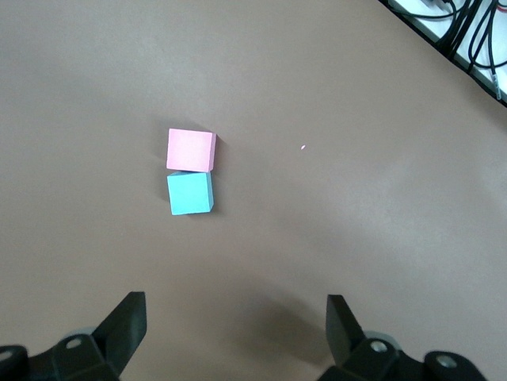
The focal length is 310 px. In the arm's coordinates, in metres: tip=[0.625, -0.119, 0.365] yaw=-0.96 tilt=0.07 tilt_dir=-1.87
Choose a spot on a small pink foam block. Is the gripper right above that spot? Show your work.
Small pink foam block: pixel (191, 148)
Where the gripper would land: (240, 199)
Gap right in the image ≈ -0.071 m
Gap up in the image ≈ 0.087 m
Image right, in the arm's axes = (cos(yaw), sin(yaw)) = (cos(-0.96), sin(-0.96)) = (0.574, -0.819)
Image up, in the arm's axes = (-sin(yaw), cos(yaw)) = (0.819, 0.574)
Move = gap right * image right + gap up * image up = -0.071 * (0.574, -0.819) + 0.087 * (0.819, 0.574) = (0.030, 0.108) m
Goal = tip + move = (0.625, -0.119) + (0.030, 0.108) = (0.655, -0.011) m
Distance to move = sqrt(0.030^2 + 0.108^2) = 0.112 m
Lined up (within 0.02 m)? 0.112 >= 0.02, so no
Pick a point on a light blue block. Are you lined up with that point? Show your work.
Light blue block: pixel (191, 190)
Where the gripper would land: (240, 199)
Gap right in the image ≈ -0.074 m
Gap up in the image ≈ 0.024 m
Image right, in the arm's axes = (cos(yaw), sin(yaw)) = (cos(-0.96), sin(-0.96)) = (0.574, -0.819)
Image up, in the arm's axes = (-sin(yaw), cos(yaw)) = (0.819, 0.574)
Move = gap right * image right + gap up * image up = -0.074 * (0.574, -0.819) + 0.024 * (0.819, 0.574) = (-0.023, 0.074) m
Goal = tip + move = (0.625, -0.119) + (-0.023, 0.074) = (0.602, -0.045) m
Distance to move = sqrt((-0.023)^2 + 0.074^2) = 0.077 m
Lined up (within 0.02 m)? 0.077 >= 0.02, so no
